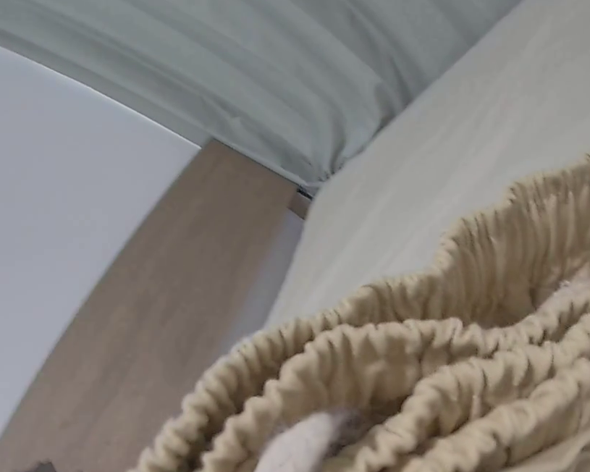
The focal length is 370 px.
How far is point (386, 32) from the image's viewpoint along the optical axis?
109.7 centimetres

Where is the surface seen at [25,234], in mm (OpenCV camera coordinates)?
(-798, -46, 973)

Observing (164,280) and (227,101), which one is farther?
(227,101)

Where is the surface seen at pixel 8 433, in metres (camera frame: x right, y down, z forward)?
(-0.688, 0.437, 0.648)

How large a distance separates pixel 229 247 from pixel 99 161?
1.838 ft

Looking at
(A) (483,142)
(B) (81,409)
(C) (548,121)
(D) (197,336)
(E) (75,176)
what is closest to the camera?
(C) (548,121)

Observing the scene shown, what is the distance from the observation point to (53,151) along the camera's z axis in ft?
3.86

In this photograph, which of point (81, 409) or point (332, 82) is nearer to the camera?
point (81, 409)

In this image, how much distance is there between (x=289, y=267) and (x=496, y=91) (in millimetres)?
739

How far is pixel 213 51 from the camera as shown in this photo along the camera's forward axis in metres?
1.25

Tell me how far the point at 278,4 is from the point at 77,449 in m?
1.34

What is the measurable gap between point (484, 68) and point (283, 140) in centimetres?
77.1

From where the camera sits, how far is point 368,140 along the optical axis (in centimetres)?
131.6

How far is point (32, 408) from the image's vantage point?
2.326 ft

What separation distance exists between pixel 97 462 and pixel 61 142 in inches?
42.83

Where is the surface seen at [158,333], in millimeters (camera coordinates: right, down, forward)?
(-376, 259, 970)

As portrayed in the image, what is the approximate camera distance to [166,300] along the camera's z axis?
103.7 cm

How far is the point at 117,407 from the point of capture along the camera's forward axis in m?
0.81

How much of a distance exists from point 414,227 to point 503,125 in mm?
225

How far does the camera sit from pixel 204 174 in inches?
53.80

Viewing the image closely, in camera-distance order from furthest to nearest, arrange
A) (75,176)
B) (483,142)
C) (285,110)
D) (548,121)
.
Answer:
(285,110), (75,176), (483,142), (548,121)

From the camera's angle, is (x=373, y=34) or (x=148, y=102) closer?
(x=373, y=34)

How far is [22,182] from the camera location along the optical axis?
1061mm
